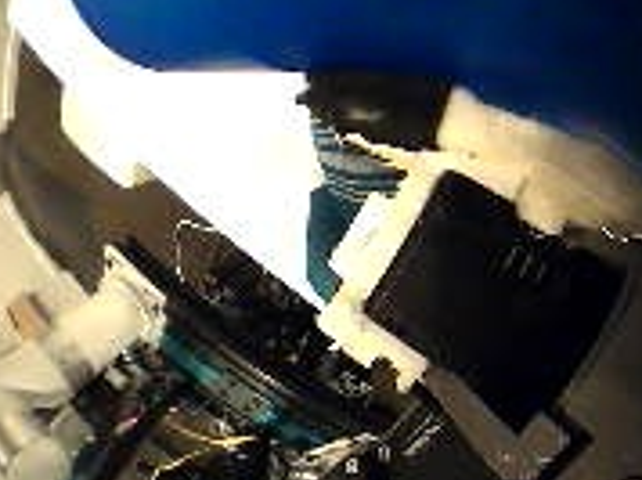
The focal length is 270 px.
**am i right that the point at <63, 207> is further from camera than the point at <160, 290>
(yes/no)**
yes

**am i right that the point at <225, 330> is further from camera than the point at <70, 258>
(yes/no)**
no

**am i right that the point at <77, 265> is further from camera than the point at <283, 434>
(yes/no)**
yes

